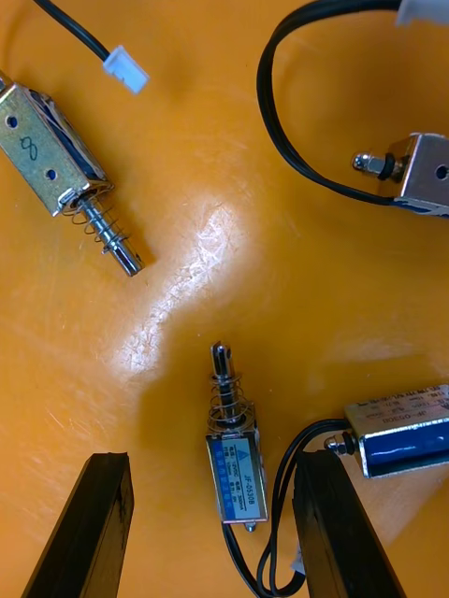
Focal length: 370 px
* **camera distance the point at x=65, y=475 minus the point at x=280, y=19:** 0.036 m
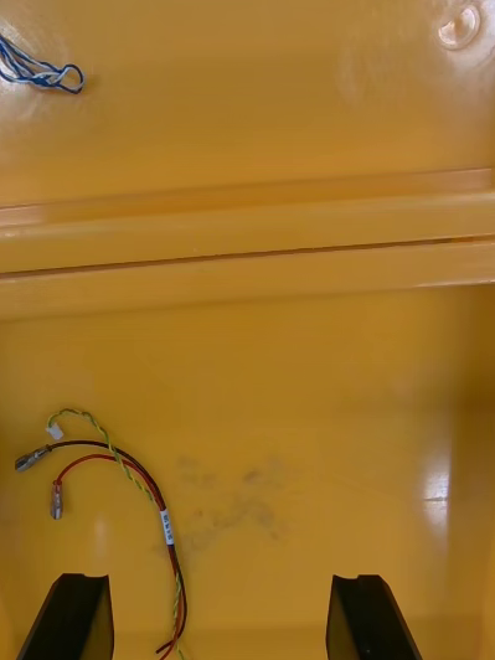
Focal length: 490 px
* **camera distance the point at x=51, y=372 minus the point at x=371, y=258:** 0.075 m
